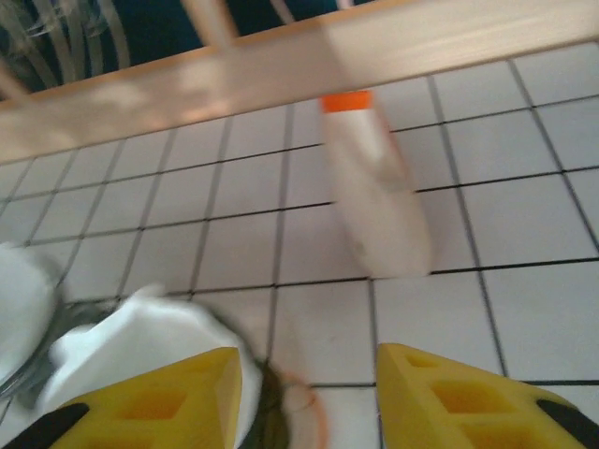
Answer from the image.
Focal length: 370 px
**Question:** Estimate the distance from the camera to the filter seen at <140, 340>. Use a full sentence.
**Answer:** From where the picture was taken, the filter seen at <140, 340> is about 193mm away.

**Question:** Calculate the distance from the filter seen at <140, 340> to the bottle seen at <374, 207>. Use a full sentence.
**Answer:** The actual distance between the filter seen at <140, 340> and the bottle seen at <374, 207> is close to 197mm.

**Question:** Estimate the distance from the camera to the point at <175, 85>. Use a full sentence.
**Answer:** From where the picture was taken, the point at <175, 85> is about 543mm away.

